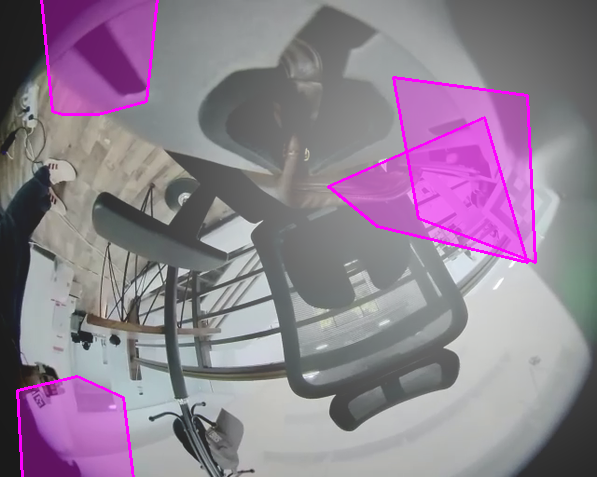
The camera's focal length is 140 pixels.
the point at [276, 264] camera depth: 36.1 cm
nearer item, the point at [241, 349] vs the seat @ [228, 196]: the seat @ [228, 196]
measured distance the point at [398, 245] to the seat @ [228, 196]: 46.0 cm
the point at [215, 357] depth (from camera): 65.7 cm
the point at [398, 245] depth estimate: 30.1 cm
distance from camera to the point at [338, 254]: 33.4 cm
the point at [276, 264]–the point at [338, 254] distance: 15.8 cm
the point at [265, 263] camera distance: 36.6 cm
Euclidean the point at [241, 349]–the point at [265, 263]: 66.5 cm
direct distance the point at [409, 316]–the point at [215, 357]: 103.6 cm
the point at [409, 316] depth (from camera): 26.8 cm
